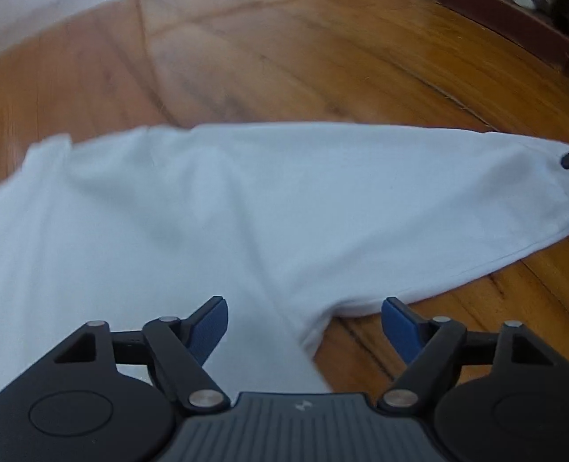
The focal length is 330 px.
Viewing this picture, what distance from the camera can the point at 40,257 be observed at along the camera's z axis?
7.45 inches

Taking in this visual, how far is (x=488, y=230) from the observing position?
0.662ft

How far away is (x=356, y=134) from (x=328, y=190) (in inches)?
2.85

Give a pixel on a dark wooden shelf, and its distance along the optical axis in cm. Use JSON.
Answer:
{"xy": [506, 20], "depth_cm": 48.8}

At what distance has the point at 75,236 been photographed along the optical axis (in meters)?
0.199

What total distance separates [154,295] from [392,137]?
0.710ft

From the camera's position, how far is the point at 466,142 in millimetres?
260

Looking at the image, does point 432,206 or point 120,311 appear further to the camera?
point 432,206

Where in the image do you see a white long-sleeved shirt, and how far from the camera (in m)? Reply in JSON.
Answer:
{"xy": [174, 227], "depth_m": 0.202}

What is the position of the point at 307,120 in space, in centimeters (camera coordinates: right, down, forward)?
(2.0, -9.9, 28.5)

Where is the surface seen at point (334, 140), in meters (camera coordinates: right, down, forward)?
(0.039, -0.071, 0.251)

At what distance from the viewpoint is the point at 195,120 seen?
28.9 cm

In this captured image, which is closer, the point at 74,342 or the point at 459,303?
the point at 74,342

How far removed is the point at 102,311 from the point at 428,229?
20.8 cm

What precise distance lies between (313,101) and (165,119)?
14.5 centimetres

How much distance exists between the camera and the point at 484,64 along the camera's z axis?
40.4 cm

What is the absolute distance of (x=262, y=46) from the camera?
38.7 cm

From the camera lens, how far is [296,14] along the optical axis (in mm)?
474
